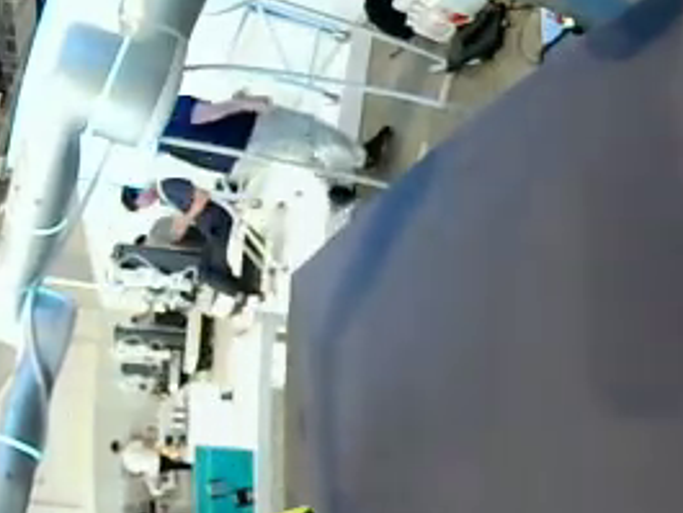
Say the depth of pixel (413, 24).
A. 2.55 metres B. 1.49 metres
A

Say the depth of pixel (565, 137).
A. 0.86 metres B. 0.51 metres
B

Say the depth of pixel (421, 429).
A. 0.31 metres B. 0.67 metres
B

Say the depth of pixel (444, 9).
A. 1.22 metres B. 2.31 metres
B

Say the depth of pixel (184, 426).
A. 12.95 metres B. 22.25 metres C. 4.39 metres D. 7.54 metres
C

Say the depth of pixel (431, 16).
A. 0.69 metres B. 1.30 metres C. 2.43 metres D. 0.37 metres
C

